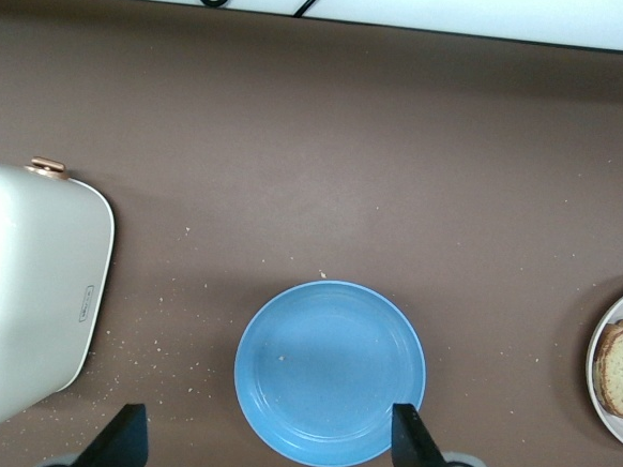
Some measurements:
If this photo were rotated 180 degrees, which side would the white toaster be on, left or right?
Answer: right
Sorting detections by x descending, would the white toaster come after or before an object sitting exactly at the image centre?
Answer: after
